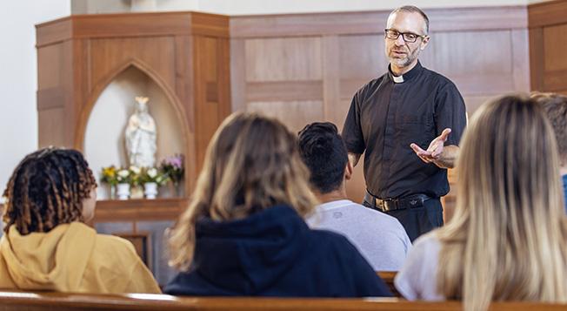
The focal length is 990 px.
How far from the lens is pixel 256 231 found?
2.18 meters

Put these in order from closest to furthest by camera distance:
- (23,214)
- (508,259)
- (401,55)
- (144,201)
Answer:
(508,259) → (23,214) → (401,55) → (144,201)

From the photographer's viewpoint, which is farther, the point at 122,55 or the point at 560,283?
the point at 122,55

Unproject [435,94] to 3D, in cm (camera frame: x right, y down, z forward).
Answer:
(69, -28, 448)

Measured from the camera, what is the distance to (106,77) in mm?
8570

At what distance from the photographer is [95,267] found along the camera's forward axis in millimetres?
2818

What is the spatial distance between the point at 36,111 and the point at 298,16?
252 centimetres

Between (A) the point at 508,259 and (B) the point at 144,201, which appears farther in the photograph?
(B) the point at 144,201

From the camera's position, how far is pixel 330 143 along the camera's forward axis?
3459 mm

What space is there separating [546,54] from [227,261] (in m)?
6.72

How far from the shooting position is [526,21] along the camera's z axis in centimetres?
848

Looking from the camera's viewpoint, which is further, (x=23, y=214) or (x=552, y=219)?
(x=23, y=214)

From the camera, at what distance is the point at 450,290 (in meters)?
2.15

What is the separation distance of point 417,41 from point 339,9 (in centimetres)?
424

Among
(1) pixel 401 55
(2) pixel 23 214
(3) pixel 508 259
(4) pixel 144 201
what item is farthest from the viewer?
(4) pixel 144 201

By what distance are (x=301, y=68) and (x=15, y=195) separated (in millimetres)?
5962

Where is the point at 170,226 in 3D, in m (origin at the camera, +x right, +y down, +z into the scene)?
(-0.94, 0.59, 8.24)

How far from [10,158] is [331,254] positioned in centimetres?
705

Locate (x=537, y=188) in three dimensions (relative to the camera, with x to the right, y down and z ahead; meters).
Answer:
(0.55, 0.07, 2.13)

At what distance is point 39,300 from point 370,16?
660cm

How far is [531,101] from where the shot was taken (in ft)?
7.23

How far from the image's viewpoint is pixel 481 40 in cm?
855

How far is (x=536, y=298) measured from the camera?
2.10 metres
